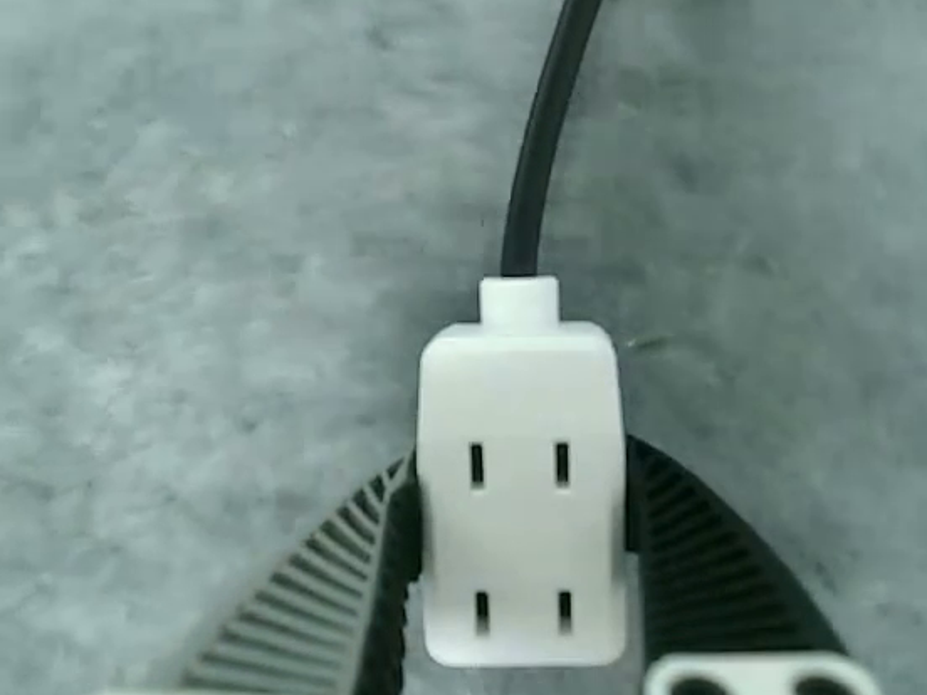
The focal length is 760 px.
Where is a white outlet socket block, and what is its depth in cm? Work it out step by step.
Pixel: (521, 413)
Opposite edges: (518, 279), (522, 665)
Size in the image = √((522 − 518)² + (665 − 279)²) = 386 px
True size ≈ 5.6 cm
Depth = focal length × true size / size in the image = 760 × 5.6 / 386 = 11.0 cm
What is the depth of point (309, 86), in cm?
12.4
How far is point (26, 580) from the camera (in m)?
0.128
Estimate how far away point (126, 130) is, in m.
0.122
